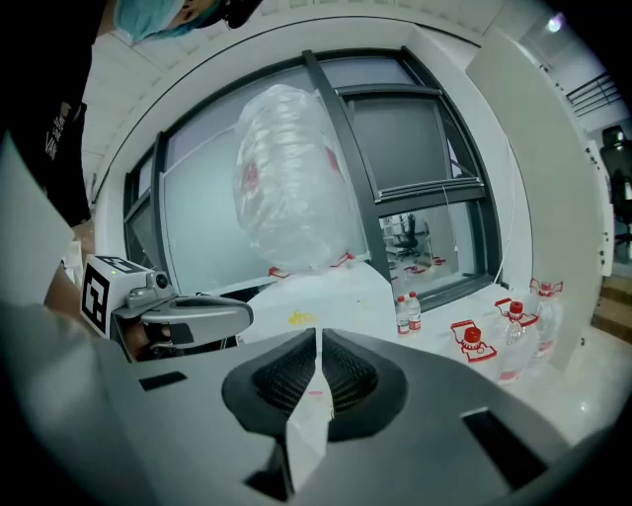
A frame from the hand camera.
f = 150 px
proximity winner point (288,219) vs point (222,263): point (288,219)
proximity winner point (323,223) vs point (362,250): point (323,223)
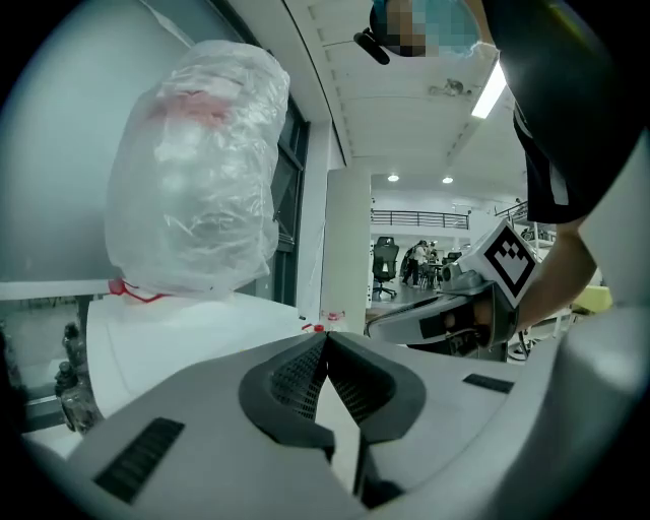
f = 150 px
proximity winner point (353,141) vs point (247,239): point (247,239)
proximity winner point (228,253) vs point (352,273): point (228,253)
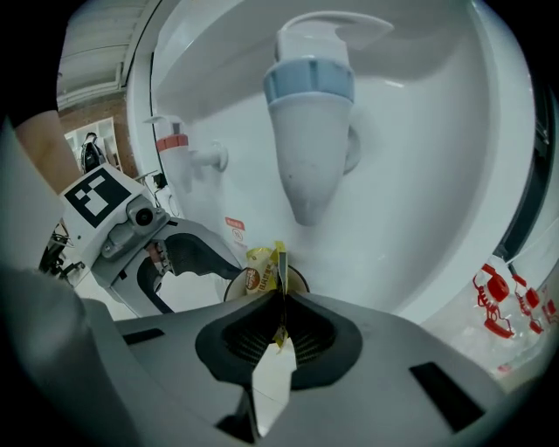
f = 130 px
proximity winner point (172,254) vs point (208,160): point (208,160)
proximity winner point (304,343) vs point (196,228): point (304,343)
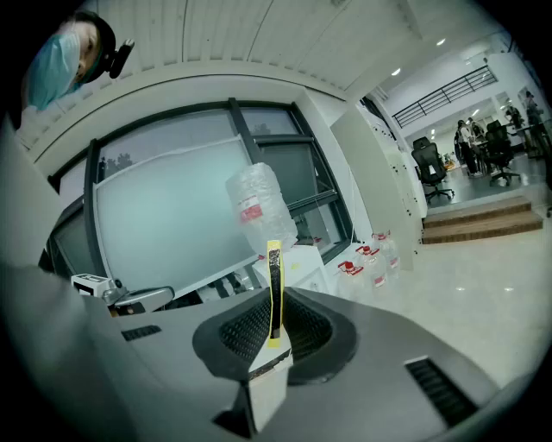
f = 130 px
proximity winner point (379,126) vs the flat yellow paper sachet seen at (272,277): flat yellow paper sachet seen at (272,277)
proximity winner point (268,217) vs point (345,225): point (268,217)
